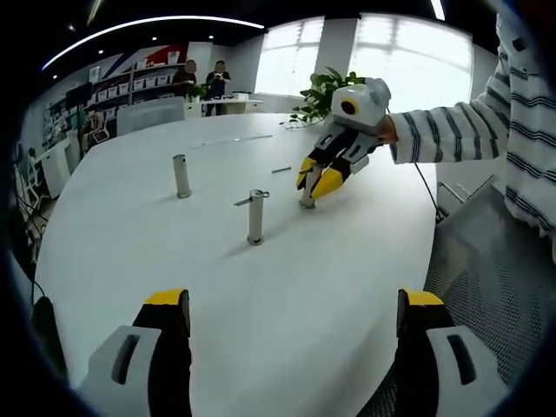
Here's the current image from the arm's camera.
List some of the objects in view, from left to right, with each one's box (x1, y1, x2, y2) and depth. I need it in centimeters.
white desk: [36, 114, 434, 417], 14.8 cm
white desk: [184, 99, 264, 119], 299.2 cm
green potted plant: [187, 84, 208, 103], 238.5 cm
green potted plant: [290, 67, 365, 123], 76.2 cm
metal pin: [299, 164, 323, 208], 24.5 cm

